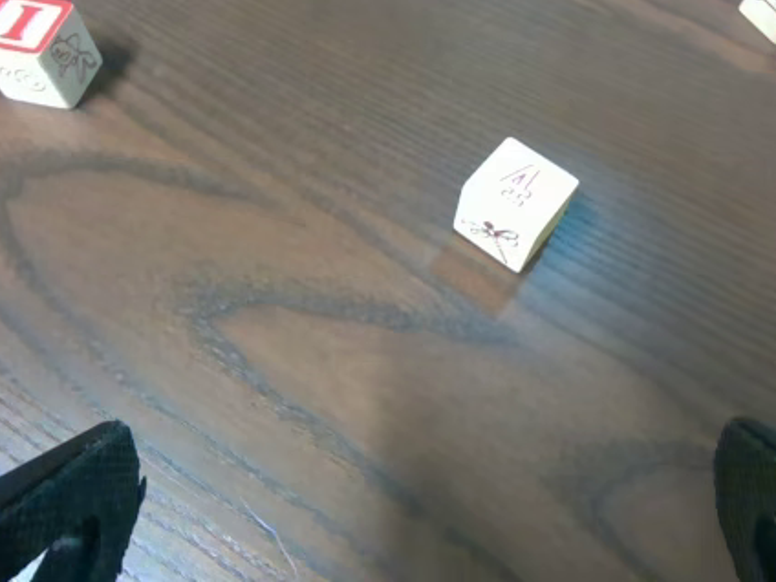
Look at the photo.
Along the gripper's own axes, the pale block at 30,43 is offset from the fingertips by 5.7 inches left, 2.0 inches up and 6.2 inches forward.
